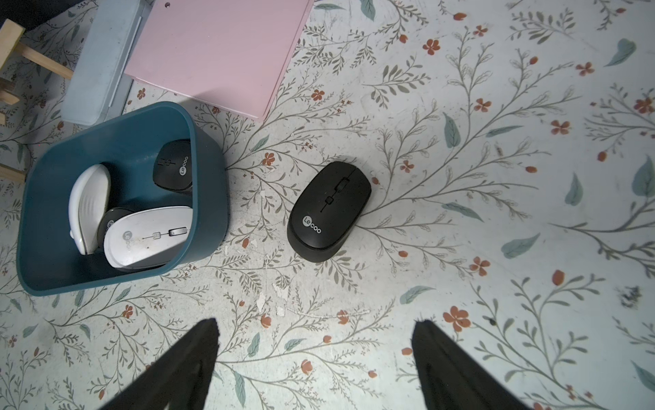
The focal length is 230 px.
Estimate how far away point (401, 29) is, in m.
0.256
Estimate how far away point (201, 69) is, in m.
0.313
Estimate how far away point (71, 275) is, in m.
0.277
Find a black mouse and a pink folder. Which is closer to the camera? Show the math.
Black mouse: pixel (331, 204), depth ≈ 21.4 cm
Pink folder: pixel (212, 52), depth ≈ 31.2 cm
Depths: 21.4 < 31.2
Closer: black mouse
